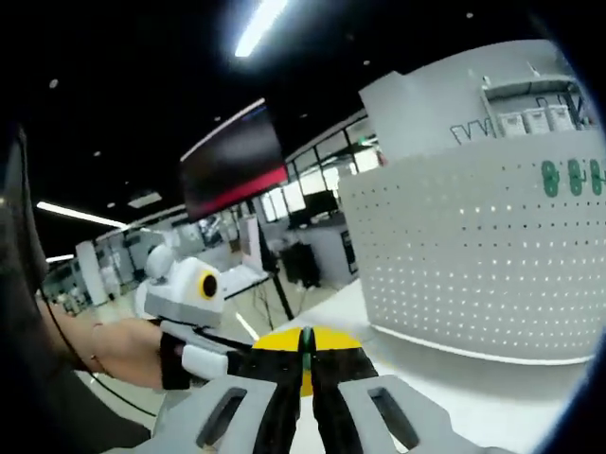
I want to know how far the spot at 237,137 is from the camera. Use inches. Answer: 26.2
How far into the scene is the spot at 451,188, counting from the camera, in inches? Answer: 8.9
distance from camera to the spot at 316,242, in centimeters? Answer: 279.0
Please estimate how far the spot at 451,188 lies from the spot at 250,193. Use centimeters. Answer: 63.7
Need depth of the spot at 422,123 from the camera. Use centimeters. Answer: 202.6
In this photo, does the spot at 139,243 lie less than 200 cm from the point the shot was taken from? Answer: no
